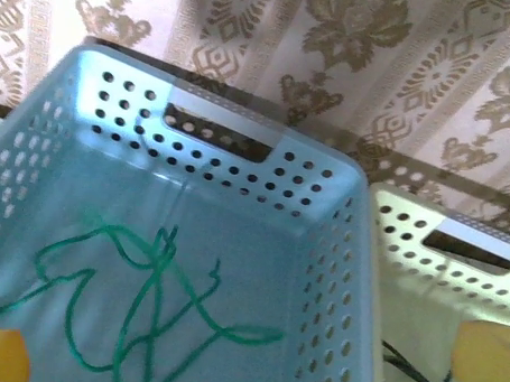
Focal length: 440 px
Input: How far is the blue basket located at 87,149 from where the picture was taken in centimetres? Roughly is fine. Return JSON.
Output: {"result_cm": 32}
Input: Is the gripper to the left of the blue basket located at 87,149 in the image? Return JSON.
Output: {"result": false}
